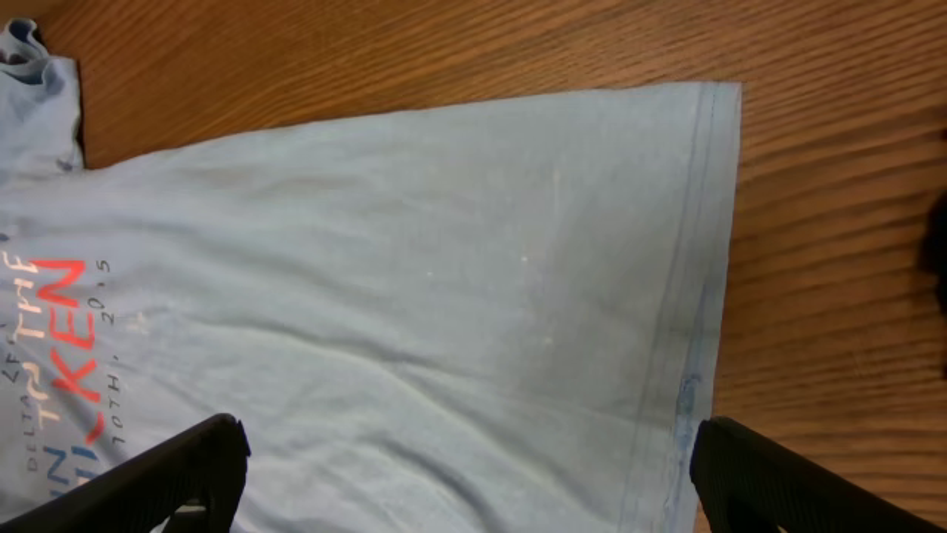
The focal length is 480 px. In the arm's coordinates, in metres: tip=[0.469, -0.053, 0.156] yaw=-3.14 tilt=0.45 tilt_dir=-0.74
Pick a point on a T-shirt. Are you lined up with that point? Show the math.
T-shirt: pixel (416, 283)
Where the gripper would land: (577, 295)
Offset right in the image ~ -0.092 m
Offset up in the image ~ 0.000 m
Image right, in the arm's axes = (cos(yaw), sin(yaw)) = (cos(-3.14), sin(-3.14)) = (-1.000, -0.002)
Image up, in the arm's axes = (-sin(yaw), cos(yaw)) = (0.002, -1.000)
Move = offset right * image right + offset up * image up = -0.092 * (-1.000, -0.002) + 0.000 * (0.002, -1.000) = (0.092, 0.000) m
Target = tip + move = (0.469, -0.053) + (0.092, 0.000) = (0.561, -0.053) m
Distance to move = sqrt(0.092**2 + 0.000**2) = 0.092 m
Lined up (within 0.02 m)? 0.092 >= 0.02, so no
